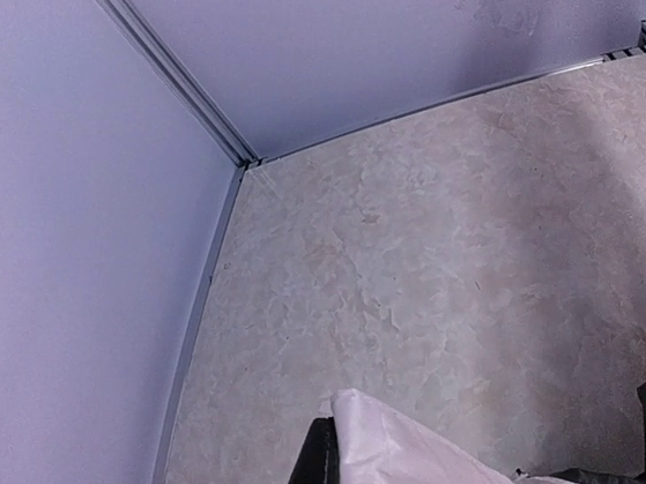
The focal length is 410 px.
Give me the range from the camera to pixel (584,266). In millimeters, please. Answer: 313 millimetres
How far back from the lens is pixel (437,362), in millimeters? Answer: 337 millimetres
What's the distance from my viewpoint to pixel (223,411), in millimeters? Answer: 416 millimetres
I'd like to know which is nearer the camera: pixel (336,452) or pixel (445,317). Answer: Pixel (336,452)
I'd like the distance from the camera to pixel (509,217). In millimeters, please. Answer: 382 millimetres
please estimate depth for pixel (202,206)
In millimeters, please. Answer: 631 millimetres
distance from pixel (202,206) to pixel (336,452), in millimeters? Answer: 591 millimetres
Give an estimate of the distance between pixel (584,266) and pixel (445,317). In millimeters, please. Answer: 137 millimetres
